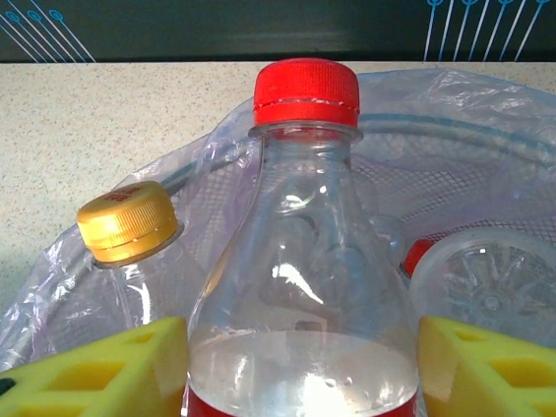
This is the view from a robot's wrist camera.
If you were aiming the camera, would you swing it left or right to put the yellow cap seen at (124, 224) dead centre?
Answer:
left
Which way, right or left, would the yellow cap seen at (124, 224) travel in the picture if someone kicked it straight at the red-capped bottle seen at (303, 335)?
Answer:
right
